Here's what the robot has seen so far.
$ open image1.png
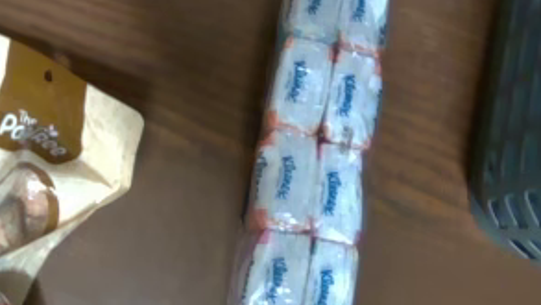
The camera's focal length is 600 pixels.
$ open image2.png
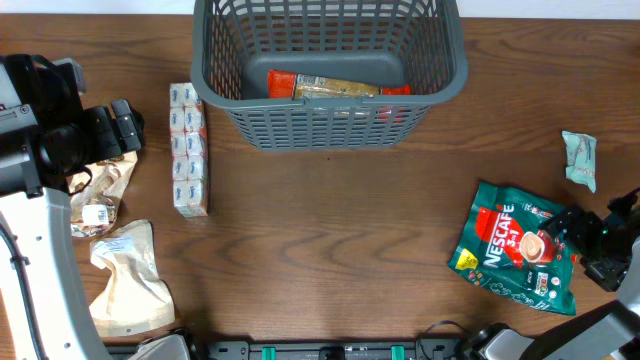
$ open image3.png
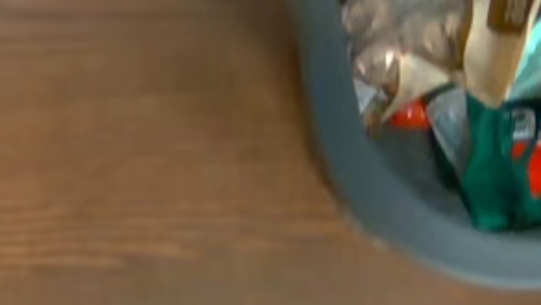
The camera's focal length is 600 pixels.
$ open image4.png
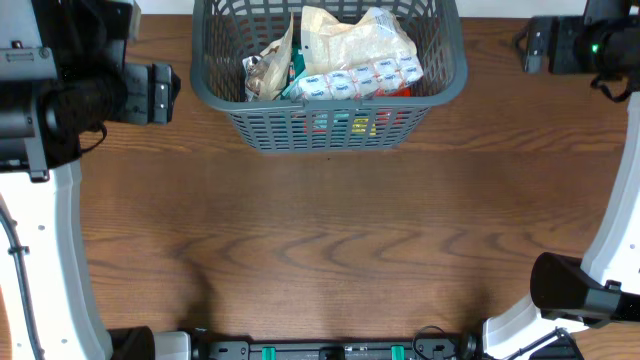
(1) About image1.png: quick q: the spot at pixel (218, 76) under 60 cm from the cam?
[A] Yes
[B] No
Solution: A
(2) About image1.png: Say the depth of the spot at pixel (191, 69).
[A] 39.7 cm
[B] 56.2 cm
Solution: A
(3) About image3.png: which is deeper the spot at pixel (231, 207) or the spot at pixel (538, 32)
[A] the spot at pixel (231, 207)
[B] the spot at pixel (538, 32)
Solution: A
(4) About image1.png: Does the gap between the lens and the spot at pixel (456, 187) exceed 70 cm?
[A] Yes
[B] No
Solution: B
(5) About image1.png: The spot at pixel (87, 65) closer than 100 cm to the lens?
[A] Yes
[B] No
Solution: A
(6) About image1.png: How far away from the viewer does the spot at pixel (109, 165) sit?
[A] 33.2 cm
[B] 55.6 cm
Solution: A
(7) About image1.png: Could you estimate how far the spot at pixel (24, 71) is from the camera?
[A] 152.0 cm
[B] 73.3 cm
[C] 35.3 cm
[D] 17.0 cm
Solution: C
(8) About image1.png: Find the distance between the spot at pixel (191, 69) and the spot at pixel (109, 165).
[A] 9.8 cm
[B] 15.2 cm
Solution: A
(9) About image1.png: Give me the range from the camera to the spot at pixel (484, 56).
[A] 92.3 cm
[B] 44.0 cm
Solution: B
